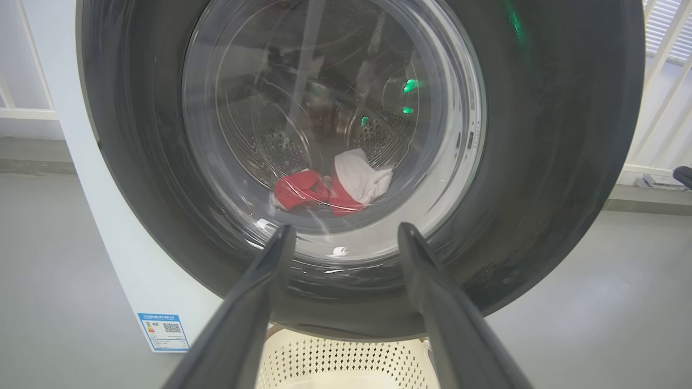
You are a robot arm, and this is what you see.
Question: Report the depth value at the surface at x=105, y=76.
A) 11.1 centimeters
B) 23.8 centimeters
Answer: B)

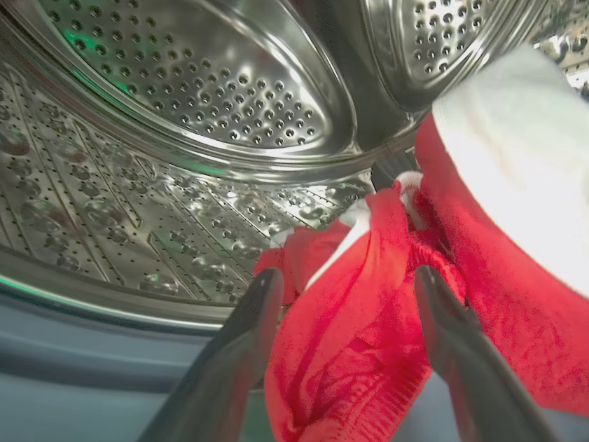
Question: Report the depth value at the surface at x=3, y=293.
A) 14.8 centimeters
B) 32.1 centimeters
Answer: A)

